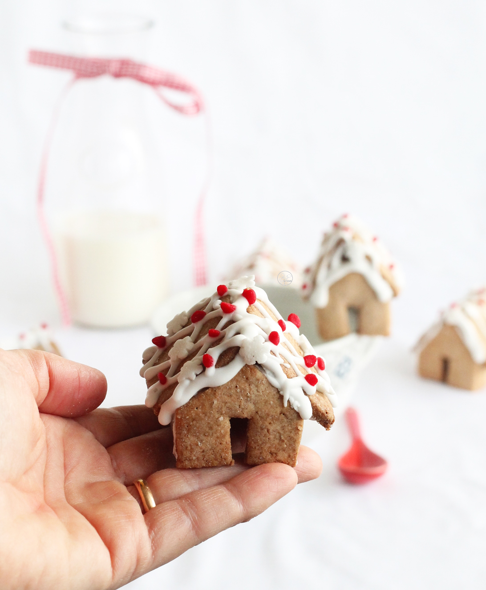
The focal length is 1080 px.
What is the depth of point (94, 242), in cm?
75.0
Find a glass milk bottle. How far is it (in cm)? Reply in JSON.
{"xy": [107, 185], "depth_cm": 76.2}
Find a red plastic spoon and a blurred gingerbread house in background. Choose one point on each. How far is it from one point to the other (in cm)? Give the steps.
Red plastic spoon: pixel (360, 456), depth ≈ 60.9 cm
Blurred gingerbread house in background: pixel (351, 281), depth ≈ 60.6 cm
Difference across the image ≈ 9.9 cm
Depth difference = 60.9 - 60.6 = 0.3 cm
Straight-line distance = √(difference across the image² + depth difference²) = √(9.9² + 0.3²) = 9.9 cm
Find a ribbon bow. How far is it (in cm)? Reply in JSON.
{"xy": [144, 78], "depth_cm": 72.2}
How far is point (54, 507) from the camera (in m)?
0.464
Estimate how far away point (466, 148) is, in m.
0.841
